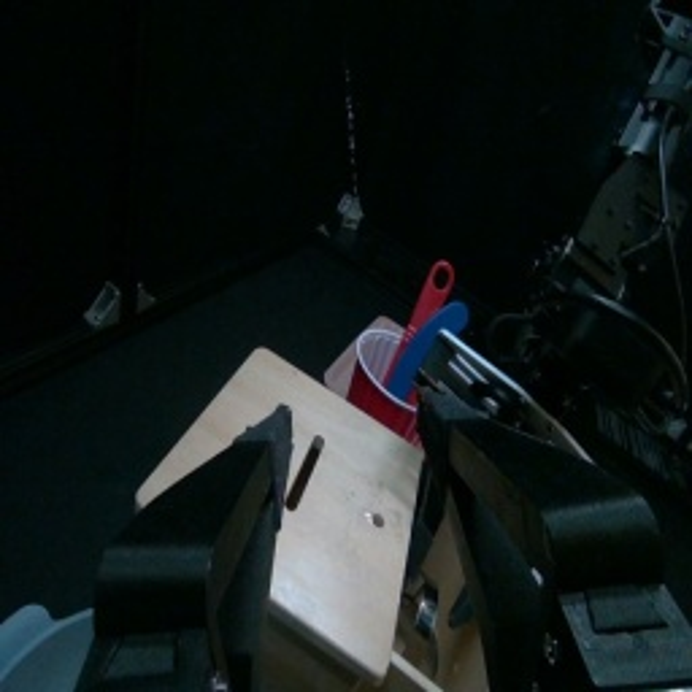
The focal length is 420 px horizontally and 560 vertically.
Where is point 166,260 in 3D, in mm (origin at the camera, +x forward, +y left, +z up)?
(439, 191, 71)

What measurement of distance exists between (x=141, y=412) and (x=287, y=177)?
1.107 ft

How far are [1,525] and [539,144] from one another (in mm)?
796

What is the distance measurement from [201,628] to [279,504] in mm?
56

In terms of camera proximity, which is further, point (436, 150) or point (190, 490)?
point (436, 150)

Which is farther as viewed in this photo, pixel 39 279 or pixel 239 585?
pixel 39 279

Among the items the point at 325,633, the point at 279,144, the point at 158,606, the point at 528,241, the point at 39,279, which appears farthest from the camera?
the point at 528,241

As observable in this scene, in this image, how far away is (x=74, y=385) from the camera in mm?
351

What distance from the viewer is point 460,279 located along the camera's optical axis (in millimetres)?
830

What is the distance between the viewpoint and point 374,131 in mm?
797

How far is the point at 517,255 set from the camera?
30.92 inches

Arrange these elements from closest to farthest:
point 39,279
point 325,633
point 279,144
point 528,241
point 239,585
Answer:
point 239,585 → point 325,633 → point 39,279 → point 279,144 → point 528,241

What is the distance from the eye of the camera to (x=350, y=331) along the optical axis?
1.858 feet

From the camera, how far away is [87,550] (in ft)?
0.895

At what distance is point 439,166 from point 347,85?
21.9cm

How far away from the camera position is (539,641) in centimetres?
7.9

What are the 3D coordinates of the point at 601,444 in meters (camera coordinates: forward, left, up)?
(0.607, -0.367, -0.101)

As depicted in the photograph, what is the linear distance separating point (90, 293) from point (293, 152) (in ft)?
1.023

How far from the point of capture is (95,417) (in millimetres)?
339

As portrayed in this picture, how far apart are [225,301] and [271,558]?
1.389 ft

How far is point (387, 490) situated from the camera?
0.259 metres

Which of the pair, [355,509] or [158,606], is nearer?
[158,606]

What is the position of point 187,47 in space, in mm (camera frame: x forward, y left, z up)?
(373, 144, 204)
